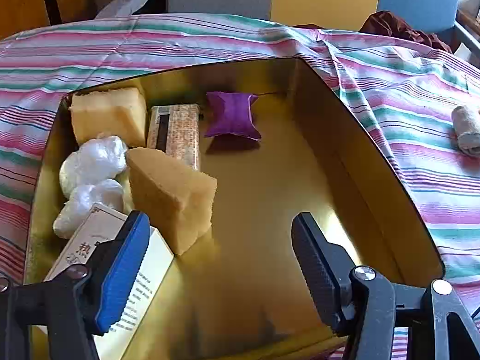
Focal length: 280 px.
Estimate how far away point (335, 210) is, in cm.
23.3
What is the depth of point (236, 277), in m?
0.195
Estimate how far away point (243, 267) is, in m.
0.201
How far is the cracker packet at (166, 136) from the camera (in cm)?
27.5
